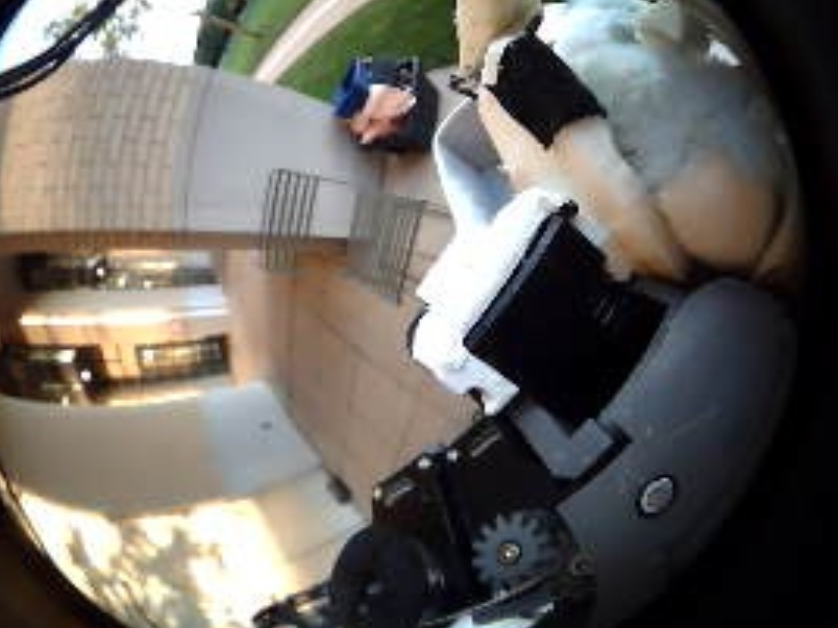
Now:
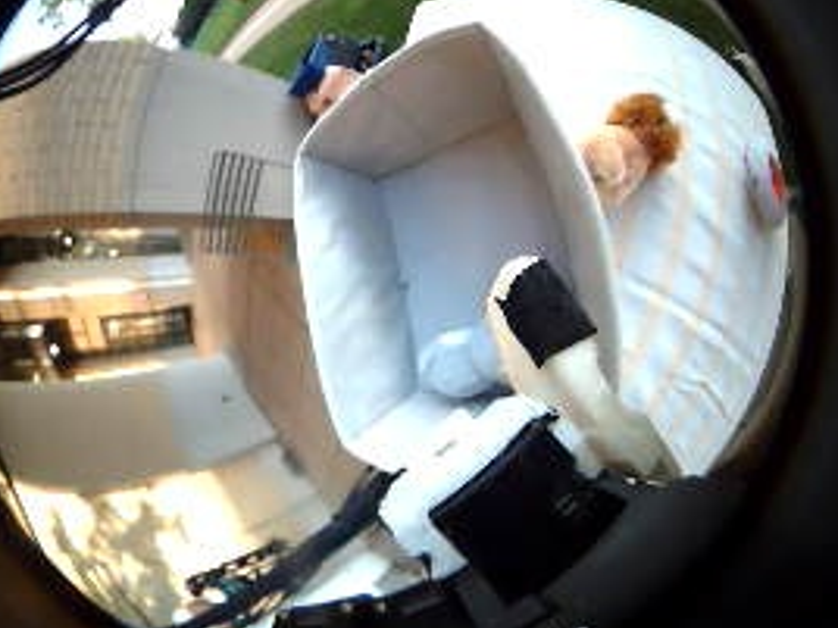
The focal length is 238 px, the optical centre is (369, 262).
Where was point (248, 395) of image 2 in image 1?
[290, 421]
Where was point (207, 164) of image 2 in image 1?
[263, 182]
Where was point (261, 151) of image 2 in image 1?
[314, 170]
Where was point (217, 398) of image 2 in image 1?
[256, 424]
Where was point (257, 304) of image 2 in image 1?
[301, 329]
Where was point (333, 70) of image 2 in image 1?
[377, 89]
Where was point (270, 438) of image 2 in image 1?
[314, 465]
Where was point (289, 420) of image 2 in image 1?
[336, 446]
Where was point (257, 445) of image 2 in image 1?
[300, 472]
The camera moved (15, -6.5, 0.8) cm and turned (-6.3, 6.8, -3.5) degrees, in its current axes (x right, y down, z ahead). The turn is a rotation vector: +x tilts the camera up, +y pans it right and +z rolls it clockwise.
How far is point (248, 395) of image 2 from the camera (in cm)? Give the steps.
In image 1: (290, 421)
Lens distortion: too large to triangulate
Depth by eye ≈ 304.5 cm
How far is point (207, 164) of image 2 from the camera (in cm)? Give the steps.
In image 1: (263, 182)
Lens distortion: too large to triangulate
Depth by eye ≈ 98.0 cm
